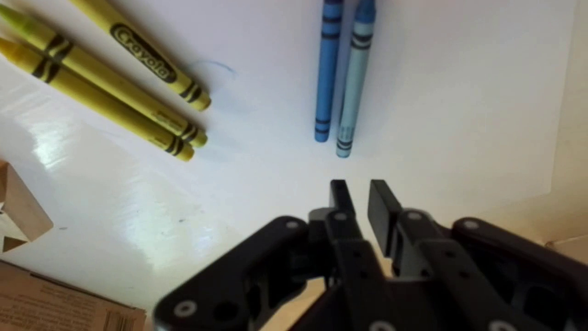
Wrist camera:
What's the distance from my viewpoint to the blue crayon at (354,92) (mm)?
154mm.

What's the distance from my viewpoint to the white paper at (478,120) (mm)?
186mm.

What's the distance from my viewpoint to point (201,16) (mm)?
130mm.

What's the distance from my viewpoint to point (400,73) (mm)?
158mm.

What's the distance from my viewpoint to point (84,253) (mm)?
255mm.

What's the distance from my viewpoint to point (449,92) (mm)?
170mm.

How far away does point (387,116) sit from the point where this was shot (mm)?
178mm.

